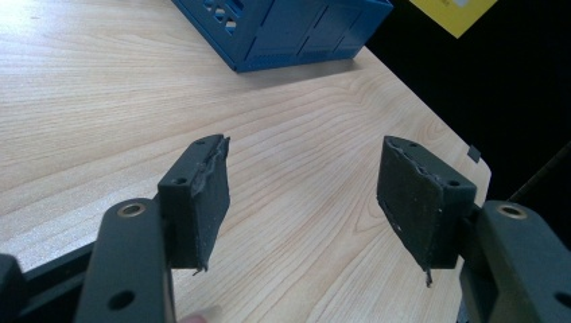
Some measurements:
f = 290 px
**the depth at the spot at pixel <315, 66>? Roughly is fine.**
~15 inches

**What's the depth to the spot at pixel <345, 137>? Roughly is fine.**
~12 inches

**Find the real distance, not the image one, between the spot at pixel <37, 189> and the spot at pixel <315, 66>. Roughly is fine.**
~12 inches

